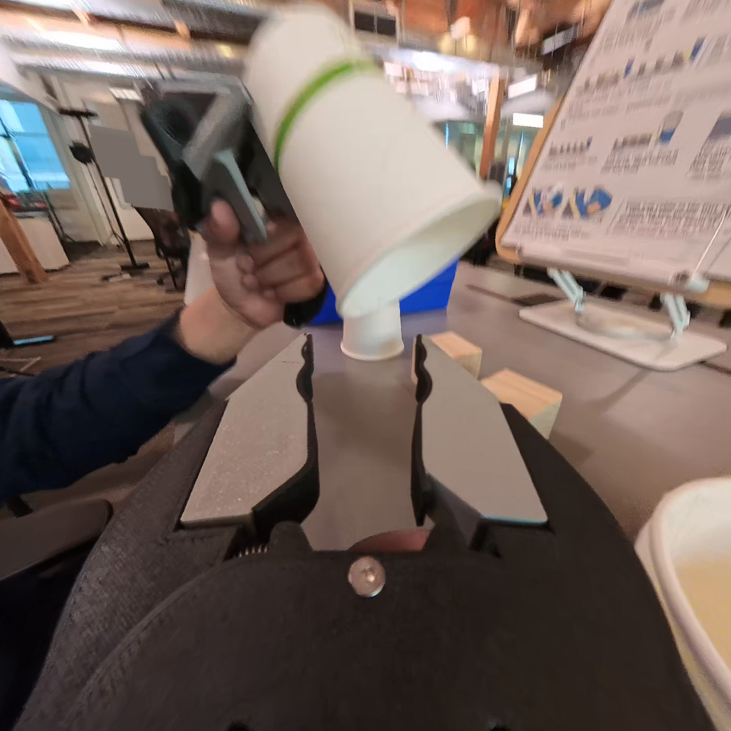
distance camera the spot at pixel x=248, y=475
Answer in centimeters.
7.0 centimeters
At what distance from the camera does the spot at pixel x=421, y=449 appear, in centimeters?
7.7 centimeters
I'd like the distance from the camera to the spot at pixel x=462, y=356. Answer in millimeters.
301 millimeters
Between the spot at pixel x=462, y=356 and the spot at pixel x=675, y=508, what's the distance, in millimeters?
226 millimeters
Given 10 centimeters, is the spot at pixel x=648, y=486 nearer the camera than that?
nope
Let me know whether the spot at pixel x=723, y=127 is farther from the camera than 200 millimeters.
yep
